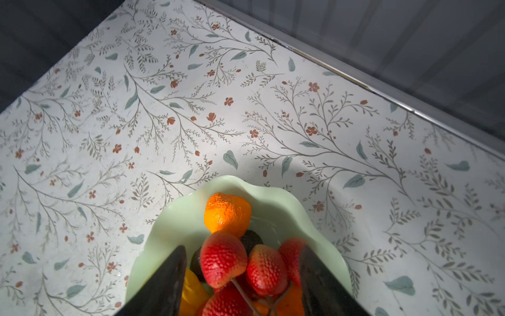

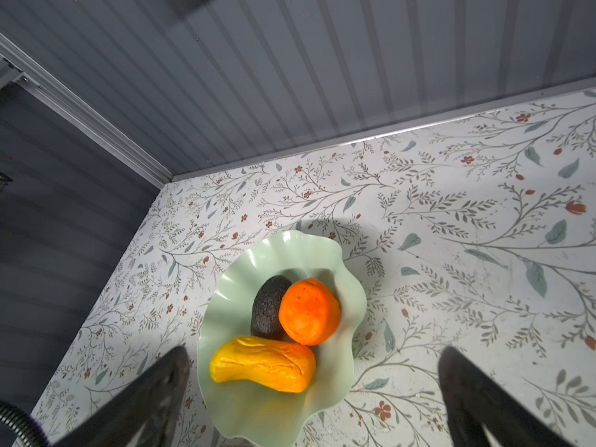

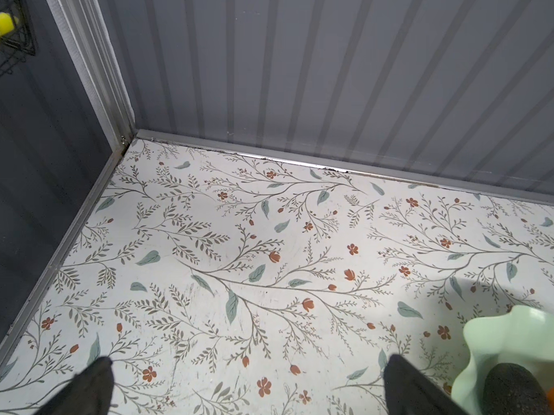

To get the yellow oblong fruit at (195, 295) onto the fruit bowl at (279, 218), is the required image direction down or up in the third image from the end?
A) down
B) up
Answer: B
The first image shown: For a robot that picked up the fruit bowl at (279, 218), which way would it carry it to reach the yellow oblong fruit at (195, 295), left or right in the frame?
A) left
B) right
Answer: A
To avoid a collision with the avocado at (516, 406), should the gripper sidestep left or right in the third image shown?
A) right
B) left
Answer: B
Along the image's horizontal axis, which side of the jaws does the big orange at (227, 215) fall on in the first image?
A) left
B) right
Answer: A
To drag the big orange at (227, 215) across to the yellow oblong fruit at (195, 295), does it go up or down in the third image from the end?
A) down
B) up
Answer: A
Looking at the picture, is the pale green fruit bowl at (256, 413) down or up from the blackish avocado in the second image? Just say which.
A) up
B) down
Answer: B
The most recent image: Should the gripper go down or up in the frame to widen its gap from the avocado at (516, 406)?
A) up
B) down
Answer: A
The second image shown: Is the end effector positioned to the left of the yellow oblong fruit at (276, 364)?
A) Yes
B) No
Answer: B
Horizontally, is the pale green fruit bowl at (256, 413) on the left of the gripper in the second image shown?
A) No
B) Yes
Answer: B
